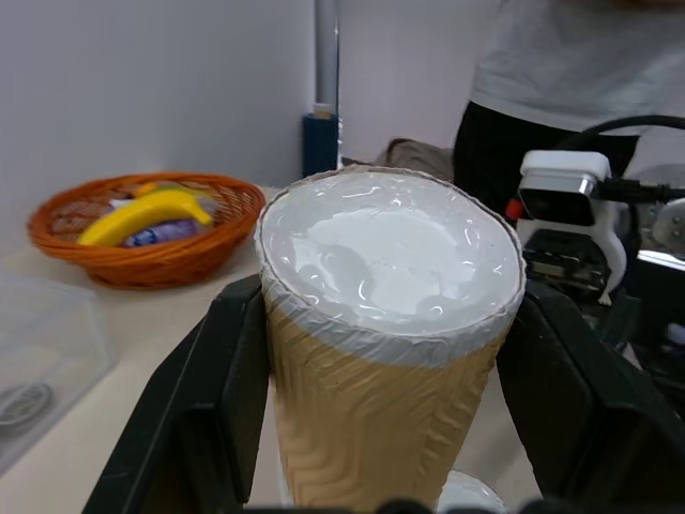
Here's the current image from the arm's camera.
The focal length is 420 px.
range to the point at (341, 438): 79 millimetres
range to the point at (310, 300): 70 millimetres
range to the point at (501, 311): 72 millimetres
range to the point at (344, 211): 93 millimetres
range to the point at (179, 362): 66 millimetres
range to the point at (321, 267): 78 millimetres
